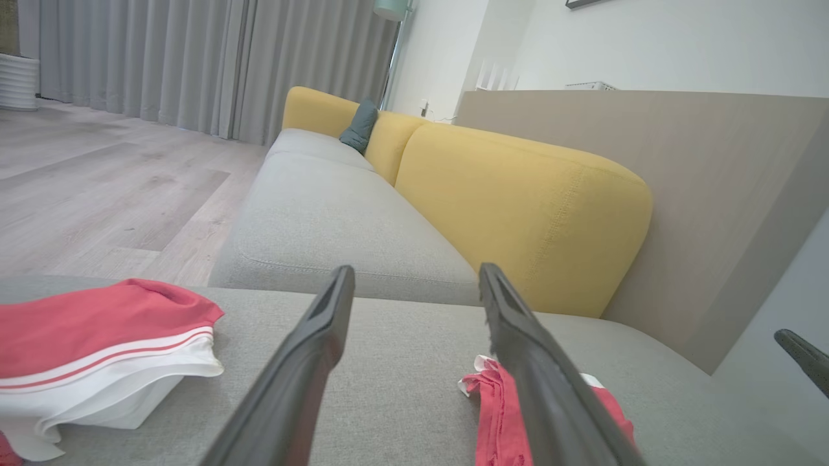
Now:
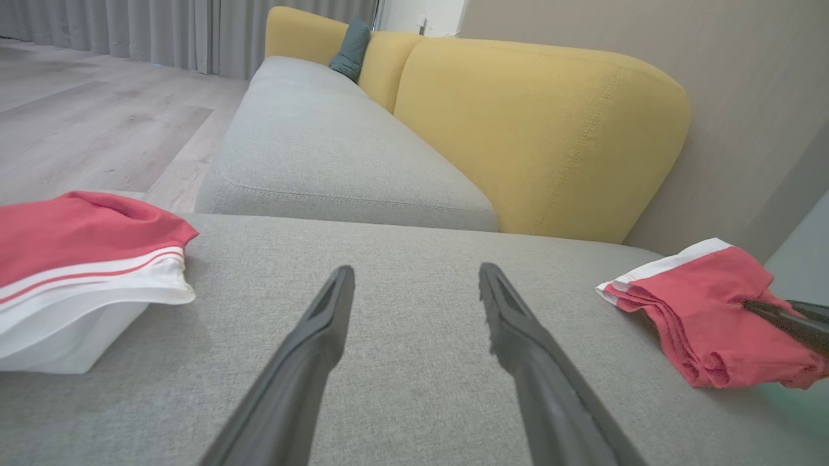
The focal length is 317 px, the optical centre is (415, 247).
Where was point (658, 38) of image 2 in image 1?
[623, 136]
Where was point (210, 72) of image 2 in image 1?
[230, 138]
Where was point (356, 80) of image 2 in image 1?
[363, 152]
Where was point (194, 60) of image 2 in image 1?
[217, 126]
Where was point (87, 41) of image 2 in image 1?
[121, 106]
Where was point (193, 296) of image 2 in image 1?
[221, 370]
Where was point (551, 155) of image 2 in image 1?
[528, 237]
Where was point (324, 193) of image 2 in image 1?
[326, 268]
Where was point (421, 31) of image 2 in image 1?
[422, 113]
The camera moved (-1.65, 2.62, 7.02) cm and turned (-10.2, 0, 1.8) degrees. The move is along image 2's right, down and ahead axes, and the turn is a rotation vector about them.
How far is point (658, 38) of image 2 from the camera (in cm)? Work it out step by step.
Same point in image 1: (623, 136)
Lens distortion: too large to triangulate
Estimated depth ≈ 73.2 cm
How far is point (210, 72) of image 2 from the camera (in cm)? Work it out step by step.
Same point in image 1: (230, 138)
Lens distortion: small
Corrected for the turn = (230, 138) rotated by (10.2, 0, -1.8) degrees = (210, 77)
Disparity in y = 77 − 72 = 5 px, too small to triangulate
Estimated depth ≈ 282.5 cm
